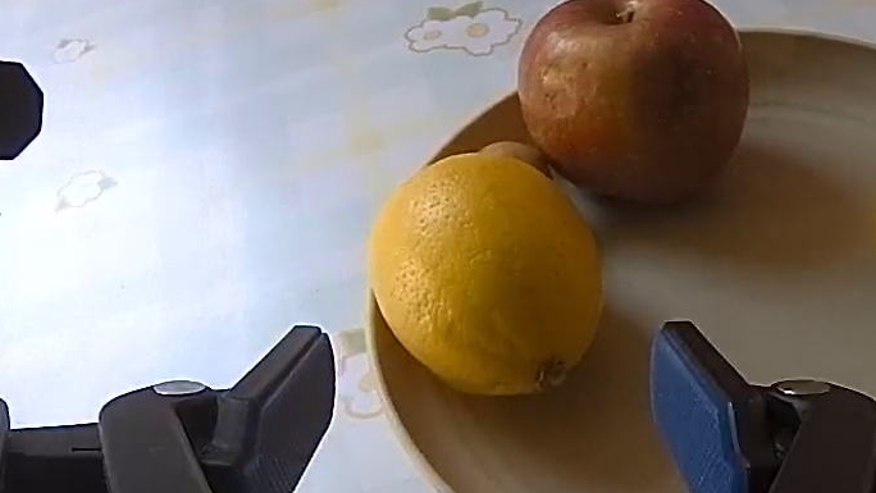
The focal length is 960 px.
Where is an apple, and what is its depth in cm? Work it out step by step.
Position in the image: (632, 82)
Endpoints: (522, 115), (748, 81)
Span in the image = √((748 - 522)² + (115 - 81)²) = 229 px
Physical span ≈ 6.4 cm
Depth = focal length · physical span / span in the image = 960 · 6.4 / 229 = 26.8 cm
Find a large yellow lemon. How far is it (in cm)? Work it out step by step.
Position in the image: (482, 261)
Endpoints: (400, 185), (577, 362)
Span in the image = √((577 - 400)² + (362 - 185)²) = 250 px
Physical span ≈ 6.1 cm
Depth = focal length · physical span / span in the image = 960 · 6.1 / 250 = 23.4 cm
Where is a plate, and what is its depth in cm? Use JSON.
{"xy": [567, 475], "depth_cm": 21.9}
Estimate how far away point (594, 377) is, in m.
0.242
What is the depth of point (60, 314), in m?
0.295
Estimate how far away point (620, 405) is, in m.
0.234
